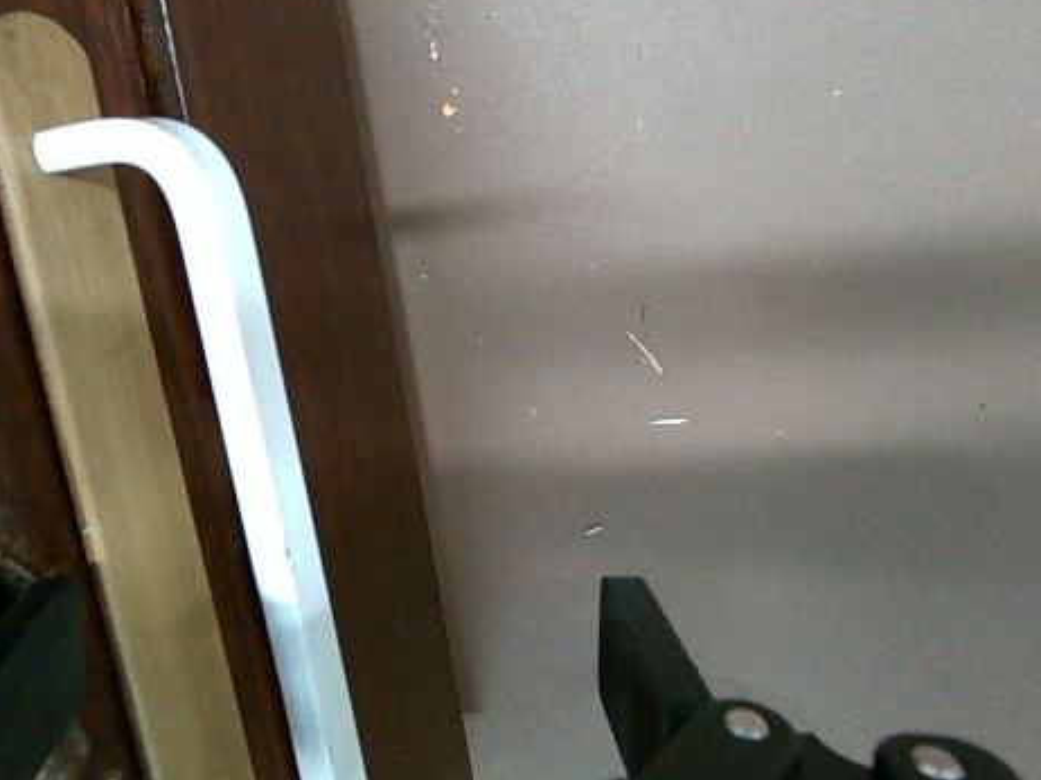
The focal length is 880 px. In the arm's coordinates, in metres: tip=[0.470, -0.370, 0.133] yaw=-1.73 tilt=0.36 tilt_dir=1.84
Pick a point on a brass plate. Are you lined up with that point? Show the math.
Brass plate: at (98, 395)
Where the gripper would land: (344, 599)
Gap right in the image ~ -0.042 m
Gap up in the image ~ 0.040 m
Image right, in the arm's axes = (cos(yaw), sin(yaw)) = (cos(-1.73), sin(-1.73)) = (-0.159, -0.987)
Image up, in the arm's axes = (-sin(yaw), cos(yaw)) = (0.987, -0.159)
Move = gap right * image right + gap up * image up = -0.042 * (-0.159, -0.987) + 0.040 * (0.987, -0.159) = (0.046, 0.035) m
Target = tip + move = (0.470, -0.370) + (0.046, 0.035) = (0.516, -0.335) m
Length of the move = sqrt(0.046**2 + 0.035**2) = 0.058 m
Lined up (within 0.02 m)? 0.058 >= 0.02, so no
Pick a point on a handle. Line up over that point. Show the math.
Handle: at (332, 677)
Where the gripper would land: (344, 599)
Gap right in the image ~ 0.000 m
Gap up in the image ~ -0.013 m
Image right, in the arm's axes = (cos(yaw), sin(yaw)) = (cos(-1.73), sin(-1.73)) = (-0.159, -0.987)
Image up, in the arm's axes = (-sin(yaw), cos(yaw)) = (0.987, -0.159)
Move = gap right * image right + gap up * image up = 0.000 * (-0.159, -0.987) + (-0.013) * (0.987, -0.159) = (-0.013, 0.002) m
Target = tip + move = (0.470, -0.370) + (-0.013, 0.002) = (0.457, -0.368) m
Length of the move = sqrt((-0.013)**2 + 0.002**2) = 0.013 m
Lined up before the move (within 0.02 m)? 0.013 < 0.02, so yes
